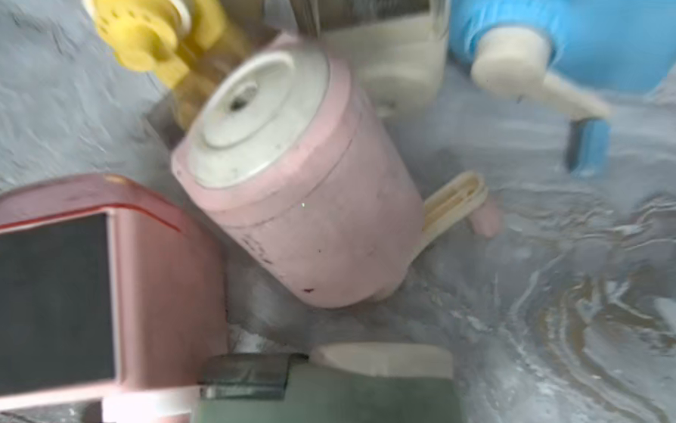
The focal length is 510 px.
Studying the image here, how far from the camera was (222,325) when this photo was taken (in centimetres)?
20.1

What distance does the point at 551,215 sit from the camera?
0.663 ft

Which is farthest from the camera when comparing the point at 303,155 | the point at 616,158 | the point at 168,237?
the point at 616,158

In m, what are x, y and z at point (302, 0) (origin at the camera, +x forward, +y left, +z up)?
(0.160, 0.011, 0.056)

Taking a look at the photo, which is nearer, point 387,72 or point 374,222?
point 374,222

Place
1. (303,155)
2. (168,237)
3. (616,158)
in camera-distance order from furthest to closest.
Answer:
(616,158) → (168,237) → (303,155)

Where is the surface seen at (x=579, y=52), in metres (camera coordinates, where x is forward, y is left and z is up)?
(0.192, -0.086, 0.051)

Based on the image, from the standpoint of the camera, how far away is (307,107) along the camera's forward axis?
133 millimetres

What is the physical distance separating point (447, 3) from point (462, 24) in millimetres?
30

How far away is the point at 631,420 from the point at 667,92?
0.119 meters

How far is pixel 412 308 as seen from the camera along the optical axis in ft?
0.658

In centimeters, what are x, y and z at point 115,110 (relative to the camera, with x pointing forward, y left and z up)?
(25.3, 10.7, 4.3)

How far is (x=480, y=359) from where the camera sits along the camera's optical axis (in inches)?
7.48

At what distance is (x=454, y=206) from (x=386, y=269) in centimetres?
4.2

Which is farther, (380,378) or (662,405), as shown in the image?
(662,405)

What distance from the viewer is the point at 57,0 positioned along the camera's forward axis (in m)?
0.279

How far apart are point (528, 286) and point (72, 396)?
0.160 meters

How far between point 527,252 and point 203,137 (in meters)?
0.128

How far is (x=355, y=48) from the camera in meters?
0.178

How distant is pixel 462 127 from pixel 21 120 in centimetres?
21.4

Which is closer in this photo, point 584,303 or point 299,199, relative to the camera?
point 299,199

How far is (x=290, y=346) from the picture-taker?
0.204 metres

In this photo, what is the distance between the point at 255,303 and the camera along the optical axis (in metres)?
0.212
